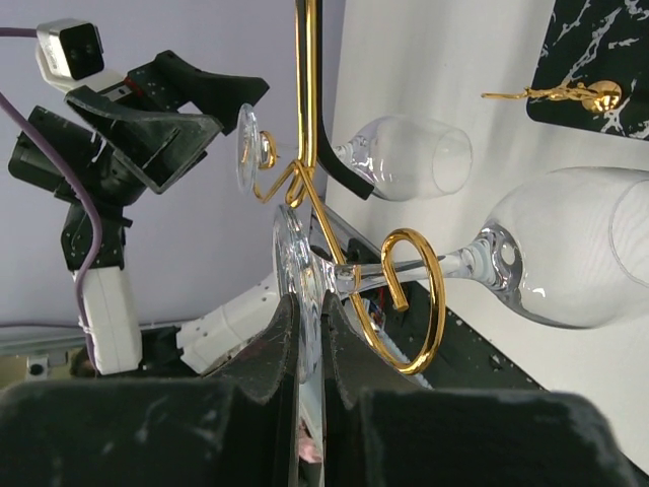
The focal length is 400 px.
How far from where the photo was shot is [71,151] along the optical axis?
0.386 m

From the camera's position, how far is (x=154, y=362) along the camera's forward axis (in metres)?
0.569

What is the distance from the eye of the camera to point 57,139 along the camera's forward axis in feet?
1.241

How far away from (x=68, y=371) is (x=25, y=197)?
0.368 metres

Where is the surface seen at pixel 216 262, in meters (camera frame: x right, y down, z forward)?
(-0.241, 0.034, 0.890)

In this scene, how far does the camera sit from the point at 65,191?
40.3 centimetres

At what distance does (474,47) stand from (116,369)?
0.593m

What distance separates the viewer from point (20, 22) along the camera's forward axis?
0.606m

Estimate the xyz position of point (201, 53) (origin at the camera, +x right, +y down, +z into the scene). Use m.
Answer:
(-0.222, -0.349, 0.711)

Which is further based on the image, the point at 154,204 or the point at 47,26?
the point at 154,204

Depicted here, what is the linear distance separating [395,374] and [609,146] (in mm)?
327

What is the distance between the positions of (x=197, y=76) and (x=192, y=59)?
0.385 meters

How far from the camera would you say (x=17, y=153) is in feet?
1.211

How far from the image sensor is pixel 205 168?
2.618 ft

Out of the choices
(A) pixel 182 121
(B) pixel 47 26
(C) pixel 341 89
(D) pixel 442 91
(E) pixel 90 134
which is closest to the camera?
(A) pixel 182 121

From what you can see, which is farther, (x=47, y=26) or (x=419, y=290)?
(x=419, y=290)

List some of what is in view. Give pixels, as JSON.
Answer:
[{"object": "gold scroll", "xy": [411, 294]}]

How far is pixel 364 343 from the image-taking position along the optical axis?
0.313 feet
